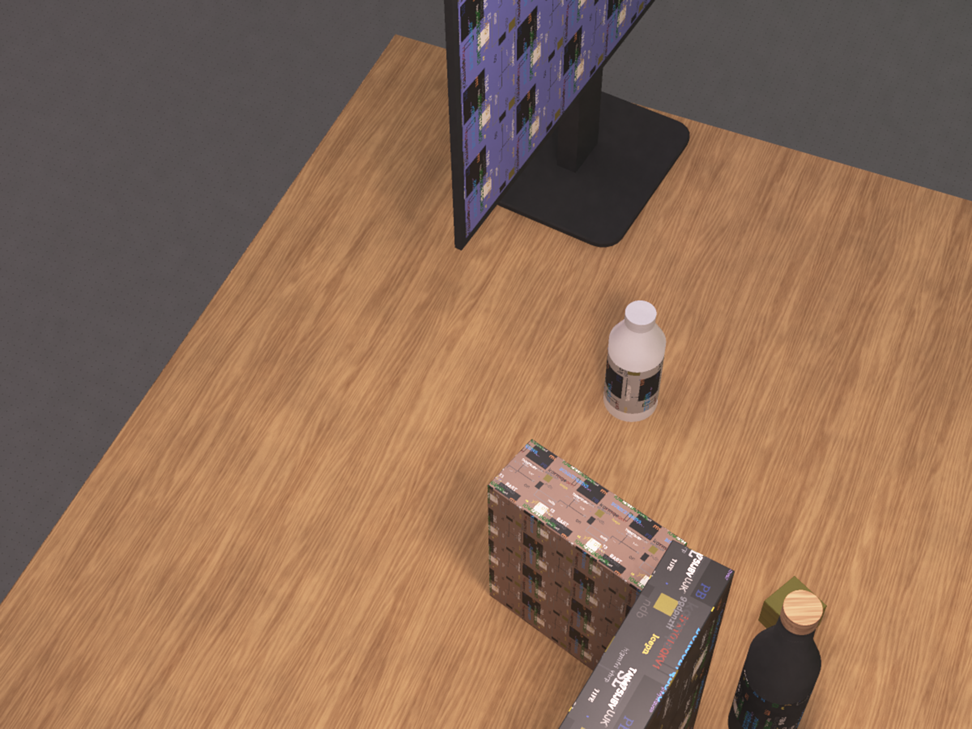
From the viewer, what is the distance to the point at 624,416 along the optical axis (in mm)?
1513

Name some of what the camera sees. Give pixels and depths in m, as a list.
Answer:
- bottle [634, 364]: 1.438 m

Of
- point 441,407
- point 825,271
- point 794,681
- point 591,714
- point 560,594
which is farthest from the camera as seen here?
point 825,271

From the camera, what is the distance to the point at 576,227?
1663 millimetres

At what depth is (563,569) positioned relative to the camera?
125.0 cm

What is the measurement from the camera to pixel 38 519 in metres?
2.526

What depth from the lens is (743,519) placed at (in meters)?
1.449

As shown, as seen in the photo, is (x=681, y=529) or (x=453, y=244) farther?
(x=453, y=244)

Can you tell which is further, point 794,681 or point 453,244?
point 453,244

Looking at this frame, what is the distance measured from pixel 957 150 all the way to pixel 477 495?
6.284 feet

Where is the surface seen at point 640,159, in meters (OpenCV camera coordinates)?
(0.181, -0.240, 1.724)

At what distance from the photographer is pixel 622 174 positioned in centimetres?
171.0

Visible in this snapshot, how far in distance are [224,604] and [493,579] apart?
25.9 centimetres

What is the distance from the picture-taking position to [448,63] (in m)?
1.267

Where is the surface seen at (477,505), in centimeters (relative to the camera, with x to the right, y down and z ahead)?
(-0.8, 14.0, 146.2)

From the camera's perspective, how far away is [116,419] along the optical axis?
2.646 meters

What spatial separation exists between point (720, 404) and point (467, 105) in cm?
43.0

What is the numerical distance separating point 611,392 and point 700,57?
73.21 inches
